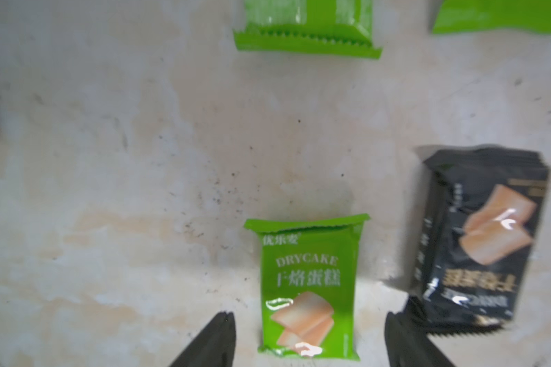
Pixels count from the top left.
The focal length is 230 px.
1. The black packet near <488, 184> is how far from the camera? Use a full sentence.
The black packet near <488, 184> sits 94 mm from the camera.
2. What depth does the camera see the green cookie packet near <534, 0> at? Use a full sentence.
The distance from the camera to the green cookie packet near <534, 0> comes out to 80 mm.
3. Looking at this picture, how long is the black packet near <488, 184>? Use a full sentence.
At its longest, the black packet near <488, 184> measures roughly 79 mm.
